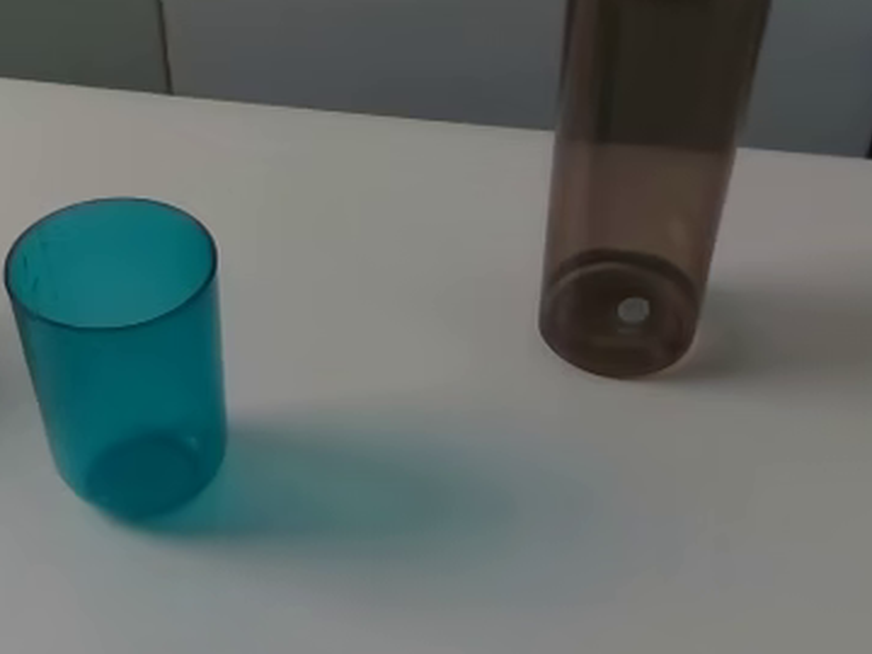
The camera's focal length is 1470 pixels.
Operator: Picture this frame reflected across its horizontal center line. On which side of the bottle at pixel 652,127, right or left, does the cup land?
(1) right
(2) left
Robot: (2) left
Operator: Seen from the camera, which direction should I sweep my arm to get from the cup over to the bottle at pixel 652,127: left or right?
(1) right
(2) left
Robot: (1) right
